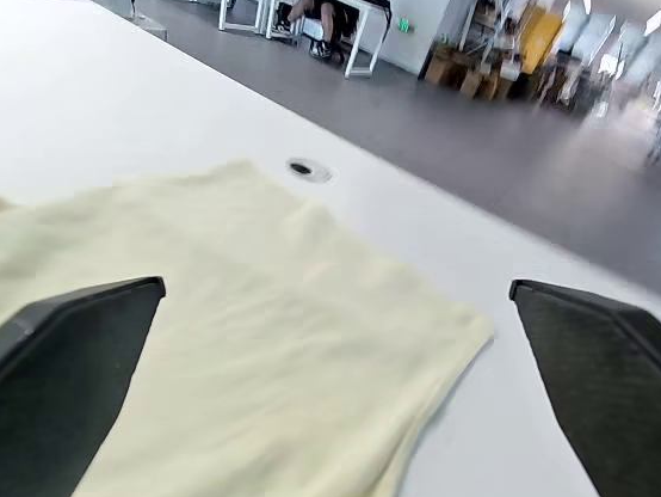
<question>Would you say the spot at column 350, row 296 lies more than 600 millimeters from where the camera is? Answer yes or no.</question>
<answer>No.</answer>
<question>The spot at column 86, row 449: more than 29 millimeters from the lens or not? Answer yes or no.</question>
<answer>Yes.</answer>
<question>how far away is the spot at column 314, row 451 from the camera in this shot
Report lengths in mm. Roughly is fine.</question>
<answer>191</answer>
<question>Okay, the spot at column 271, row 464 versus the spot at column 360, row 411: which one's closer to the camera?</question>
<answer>spot at column 271, row 464</answer>
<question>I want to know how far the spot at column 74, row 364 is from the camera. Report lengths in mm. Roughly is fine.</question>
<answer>65</answer>
